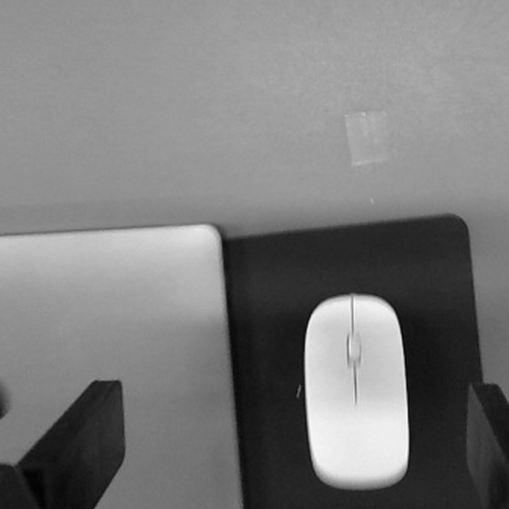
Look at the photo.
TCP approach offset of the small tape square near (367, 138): 18.7 cm
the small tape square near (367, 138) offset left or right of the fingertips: 3.0 cm right
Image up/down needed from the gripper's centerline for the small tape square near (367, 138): Up
